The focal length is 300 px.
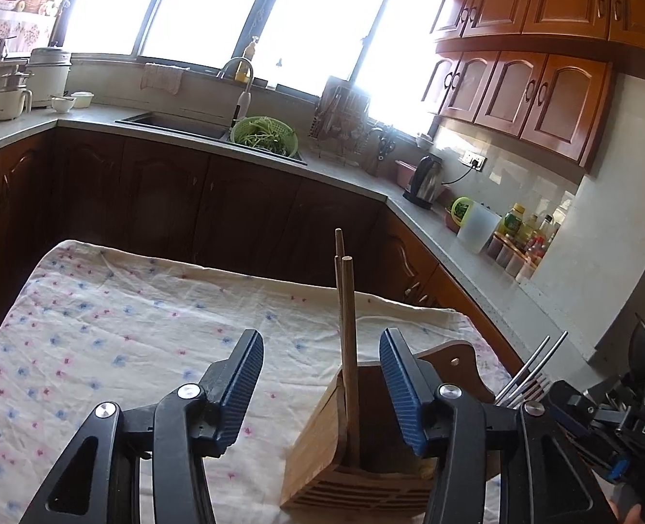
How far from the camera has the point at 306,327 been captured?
0.413m

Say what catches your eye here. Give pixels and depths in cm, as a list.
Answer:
- kettle (424, 180): 125.1 cm
- forks (538, 366): 18.4 cm
- floral cloth (106, 329): 27.4 cm
- green colander (263, 135): 122.2 cm
- wooden utensil holder (333, 455): 13.9 cm

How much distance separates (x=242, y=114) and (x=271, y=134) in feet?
0.711

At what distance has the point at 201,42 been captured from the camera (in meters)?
1.275

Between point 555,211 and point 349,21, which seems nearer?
point 555,211

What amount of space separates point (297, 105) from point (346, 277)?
5.007 ft

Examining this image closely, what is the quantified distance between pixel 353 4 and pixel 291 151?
1132 millimetres

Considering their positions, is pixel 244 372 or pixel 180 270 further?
pixel 180 270

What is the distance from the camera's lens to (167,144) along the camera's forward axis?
0.908 m

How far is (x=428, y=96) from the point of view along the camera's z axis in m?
1.470

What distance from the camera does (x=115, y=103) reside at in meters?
1.156

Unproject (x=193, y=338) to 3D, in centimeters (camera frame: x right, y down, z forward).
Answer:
(-15.4, 9.2, 32.3)

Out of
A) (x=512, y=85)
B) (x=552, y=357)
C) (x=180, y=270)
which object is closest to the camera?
(x=180, y=270)

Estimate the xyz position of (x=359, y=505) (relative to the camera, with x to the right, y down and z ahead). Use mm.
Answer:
(31, 198, 181)

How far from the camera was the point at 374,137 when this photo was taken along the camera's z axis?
1440mm

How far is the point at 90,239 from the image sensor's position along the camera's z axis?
1.002 metres

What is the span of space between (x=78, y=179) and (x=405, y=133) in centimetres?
184.3

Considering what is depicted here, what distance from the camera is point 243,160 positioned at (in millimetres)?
1008
